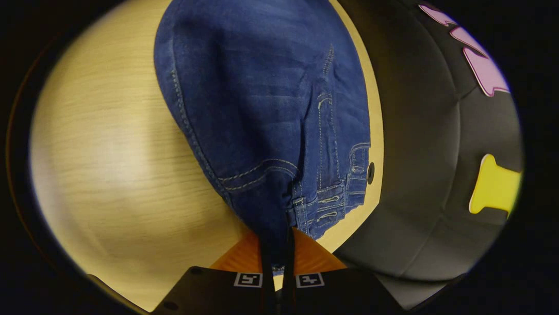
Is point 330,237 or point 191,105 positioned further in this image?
point 330,237

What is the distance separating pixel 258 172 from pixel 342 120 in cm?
16.3

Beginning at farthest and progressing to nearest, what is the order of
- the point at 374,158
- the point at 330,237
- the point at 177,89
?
the point at 374,158 > the point at 330,237 > the point at 177,89

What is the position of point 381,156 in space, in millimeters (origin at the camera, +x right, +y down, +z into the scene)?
(301, -2, 420)

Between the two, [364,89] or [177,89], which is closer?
[177,89]

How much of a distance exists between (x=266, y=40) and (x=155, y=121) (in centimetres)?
12.7

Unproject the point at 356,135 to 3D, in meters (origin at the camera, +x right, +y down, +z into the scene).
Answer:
(0.129, -0.042, 0.253)

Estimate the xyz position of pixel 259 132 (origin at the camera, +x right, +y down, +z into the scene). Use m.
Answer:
(-0.015, -0.022, 0.123)

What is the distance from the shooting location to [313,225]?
168 mm

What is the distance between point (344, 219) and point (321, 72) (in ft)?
0.881

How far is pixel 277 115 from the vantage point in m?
0.132

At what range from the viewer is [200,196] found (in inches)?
3.95

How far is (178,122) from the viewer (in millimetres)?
88

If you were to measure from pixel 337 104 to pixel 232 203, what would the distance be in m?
0.193

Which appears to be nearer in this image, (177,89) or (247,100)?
(177,89)

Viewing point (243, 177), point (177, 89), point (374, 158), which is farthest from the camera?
point (374, 158)

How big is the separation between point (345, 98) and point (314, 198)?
176mm

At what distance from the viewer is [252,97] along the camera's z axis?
0.117m

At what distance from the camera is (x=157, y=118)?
79 mm

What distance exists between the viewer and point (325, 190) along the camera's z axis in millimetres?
179

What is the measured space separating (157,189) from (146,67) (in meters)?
0.093

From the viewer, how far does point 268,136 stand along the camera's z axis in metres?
0.128

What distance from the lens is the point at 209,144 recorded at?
0.327ft
